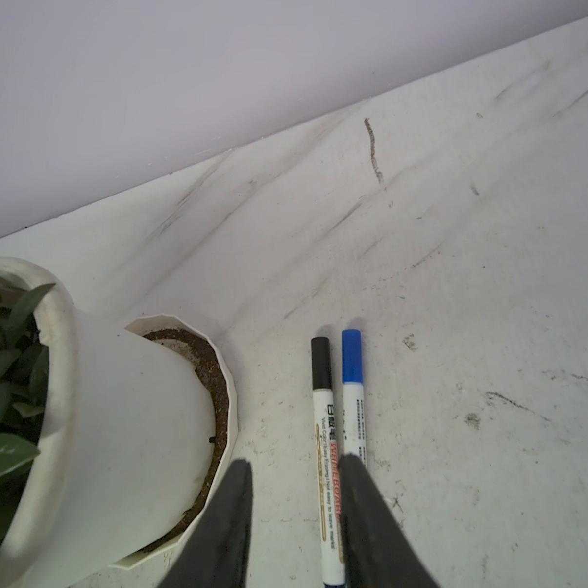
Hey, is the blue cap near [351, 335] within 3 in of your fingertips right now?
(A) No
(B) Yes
A
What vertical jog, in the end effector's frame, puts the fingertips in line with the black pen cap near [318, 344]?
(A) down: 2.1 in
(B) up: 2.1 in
A
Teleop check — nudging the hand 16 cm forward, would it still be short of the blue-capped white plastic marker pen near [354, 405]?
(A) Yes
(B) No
B
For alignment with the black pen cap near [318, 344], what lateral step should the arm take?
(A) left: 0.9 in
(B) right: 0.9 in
B
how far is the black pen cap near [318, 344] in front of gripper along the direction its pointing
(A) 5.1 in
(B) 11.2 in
A
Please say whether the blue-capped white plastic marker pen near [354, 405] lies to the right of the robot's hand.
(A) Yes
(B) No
A
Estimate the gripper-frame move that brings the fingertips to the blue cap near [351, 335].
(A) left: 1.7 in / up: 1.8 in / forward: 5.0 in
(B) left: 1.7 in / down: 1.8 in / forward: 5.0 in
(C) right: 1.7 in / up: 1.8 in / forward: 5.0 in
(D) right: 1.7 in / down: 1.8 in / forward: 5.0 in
D
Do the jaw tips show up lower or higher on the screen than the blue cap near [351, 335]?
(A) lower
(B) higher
A
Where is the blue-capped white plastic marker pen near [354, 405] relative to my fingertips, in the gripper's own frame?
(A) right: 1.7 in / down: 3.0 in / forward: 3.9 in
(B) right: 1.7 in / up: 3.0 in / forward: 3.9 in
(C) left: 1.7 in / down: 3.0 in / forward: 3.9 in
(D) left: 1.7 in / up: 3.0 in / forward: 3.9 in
A
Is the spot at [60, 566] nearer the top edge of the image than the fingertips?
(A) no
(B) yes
A
